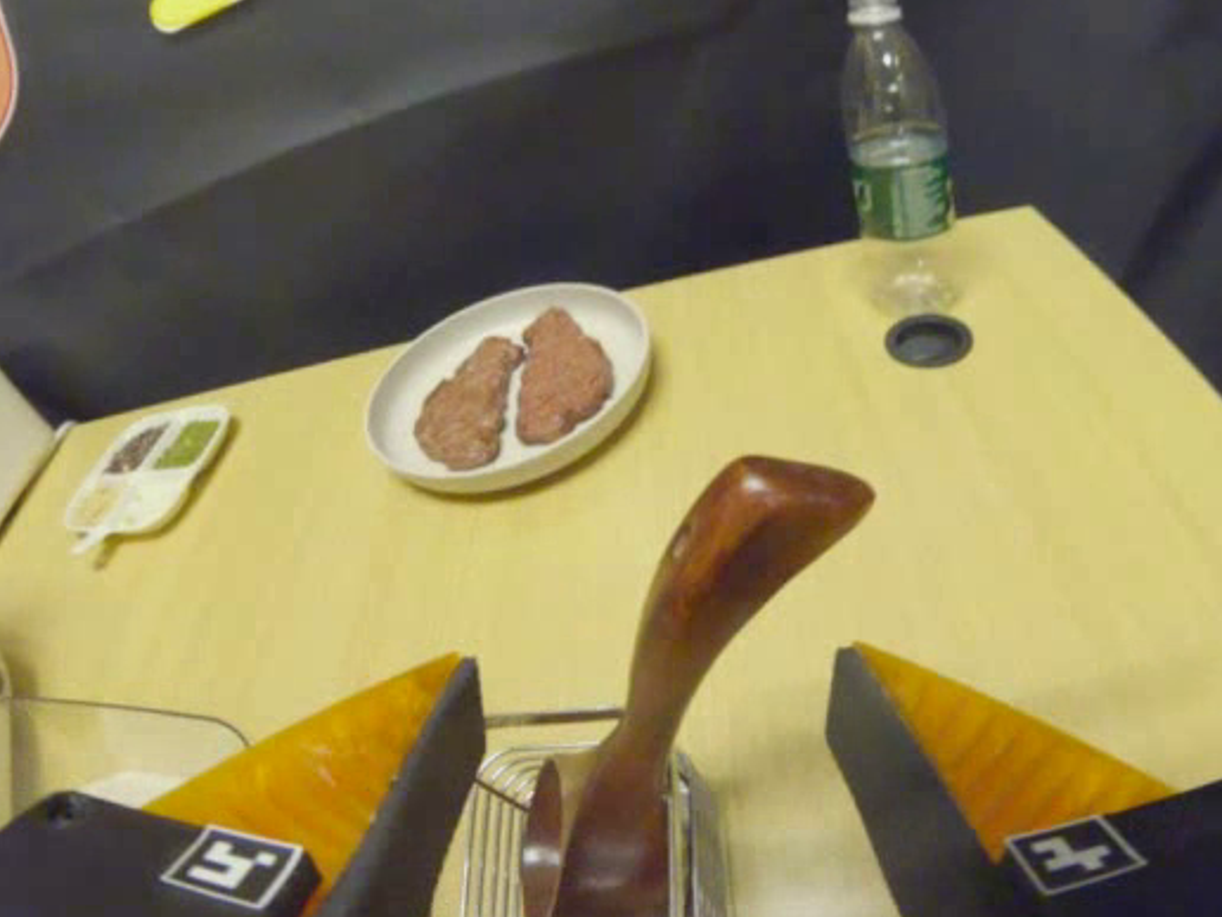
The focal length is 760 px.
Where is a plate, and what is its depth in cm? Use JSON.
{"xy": [503, 316], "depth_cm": 55.6}
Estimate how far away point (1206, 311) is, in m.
0.689
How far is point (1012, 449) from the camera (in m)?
0.334
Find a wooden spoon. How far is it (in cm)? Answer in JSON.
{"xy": [597, 844], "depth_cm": 15.1}
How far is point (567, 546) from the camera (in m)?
0.371
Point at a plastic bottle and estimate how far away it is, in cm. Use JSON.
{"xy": [891, 91], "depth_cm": 36.8}
